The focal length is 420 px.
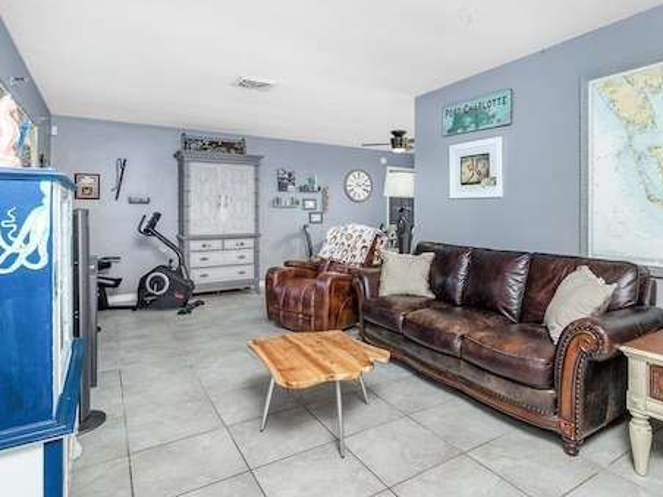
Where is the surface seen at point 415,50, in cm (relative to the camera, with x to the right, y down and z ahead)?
(66, -155, 313)

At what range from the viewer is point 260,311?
5.32 meters

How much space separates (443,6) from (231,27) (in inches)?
56.6

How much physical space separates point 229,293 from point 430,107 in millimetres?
4008

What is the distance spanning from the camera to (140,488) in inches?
79.3

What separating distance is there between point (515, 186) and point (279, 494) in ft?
8.89

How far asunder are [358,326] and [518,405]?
1999 millimetres

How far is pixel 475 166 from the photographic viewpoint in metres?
3.65

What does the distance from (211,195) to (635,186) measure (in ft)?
17.3

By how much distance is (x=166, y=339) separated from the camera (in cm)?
430

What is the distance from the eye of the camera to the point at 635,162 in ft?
7.91

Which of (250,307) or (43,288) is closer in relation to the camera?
(43,288)

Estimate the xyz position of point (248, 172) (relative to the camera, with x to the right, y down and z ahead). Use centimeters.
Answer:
(-120, -116, 646)

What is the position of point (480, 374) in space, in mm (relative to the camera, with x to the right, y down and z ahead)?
(881, 738, 2413)

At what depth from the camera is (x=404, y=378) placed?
10.0 feet

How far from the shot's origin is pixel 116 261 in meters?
6.13

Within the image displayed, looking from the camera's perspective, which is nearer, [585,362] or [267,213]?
[585,362]

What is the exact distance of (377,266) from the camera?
4.68 meters

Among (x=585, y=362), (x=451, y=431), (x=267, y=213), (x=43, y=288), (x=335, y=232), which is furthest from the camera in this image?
(x=267, y=213)

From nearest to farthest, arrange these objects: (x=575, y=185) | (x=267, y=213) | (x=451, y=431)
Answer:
(x=451, y=431), (x=575, y=185), (x=267, y=213)

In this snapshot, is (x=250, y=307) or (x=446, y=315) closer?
(x=446, y=315)

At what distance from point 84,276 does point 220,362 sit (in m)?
1.33

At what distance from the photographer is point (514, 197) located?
3.30 meters
